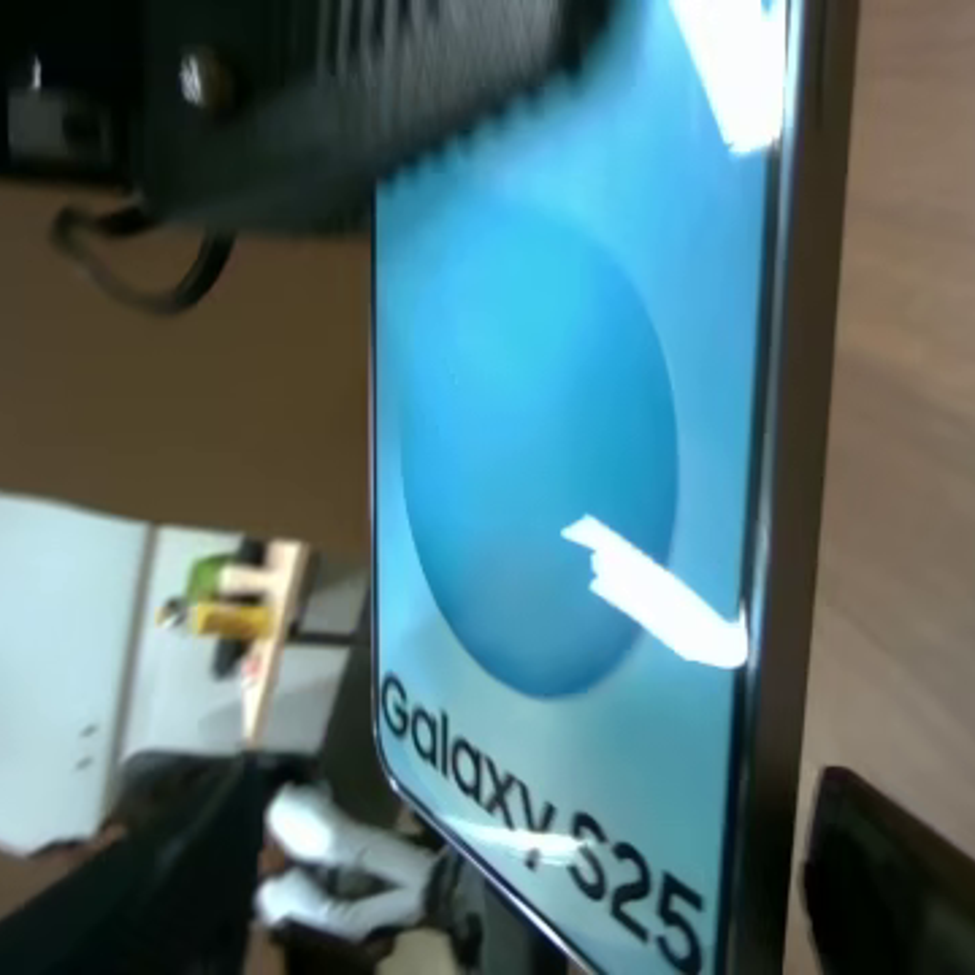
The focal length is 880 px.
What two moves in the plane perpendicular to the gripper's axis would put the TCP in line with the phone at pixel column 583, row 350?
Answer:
0.4 cm to the right and 4.9 cm up.
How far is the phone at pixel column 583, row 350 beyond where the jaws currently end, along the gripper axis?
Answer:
About 0.5 cm.
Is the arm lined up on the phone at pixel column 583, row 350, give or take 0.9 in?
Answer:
no
